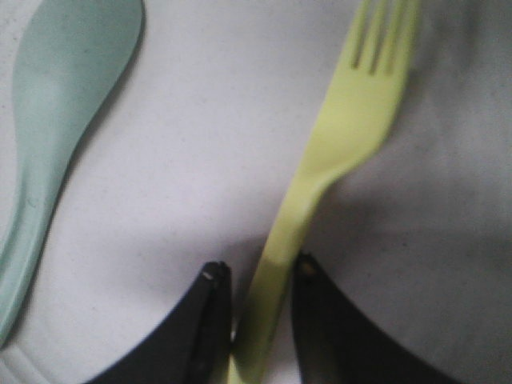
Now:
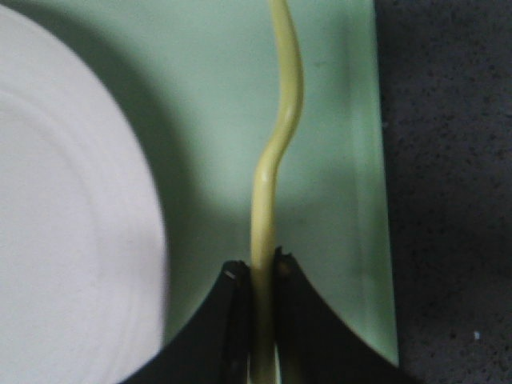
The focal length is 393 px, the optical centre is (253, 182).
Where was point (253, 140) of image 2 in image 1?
out of view
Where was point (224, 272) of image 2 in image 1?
on the gripper
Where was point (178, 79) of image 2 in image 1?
out of view
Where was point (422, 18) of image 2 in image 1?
out of view
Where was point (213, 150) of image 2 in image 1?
out of view
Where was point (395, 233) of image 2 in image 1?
out of view
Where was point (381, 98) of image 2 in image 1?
out of view
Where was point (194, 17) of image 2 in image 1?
out of view
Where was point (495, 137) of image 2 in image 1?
out of view
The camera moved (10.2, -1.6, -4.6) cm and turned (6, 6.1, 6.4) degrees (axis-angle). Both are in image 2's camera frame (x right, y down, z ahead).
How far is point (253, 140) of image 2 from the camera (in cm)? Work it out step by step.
Same point in image 1: out of view, so can't triangulate
Depth by eye ≈ 16.7 cm
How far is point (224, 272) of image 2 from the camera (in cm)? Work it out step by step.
Same point in image 1: it moves with the camera, so can't triangulate
Depth by eye ≈ 10.4 cm
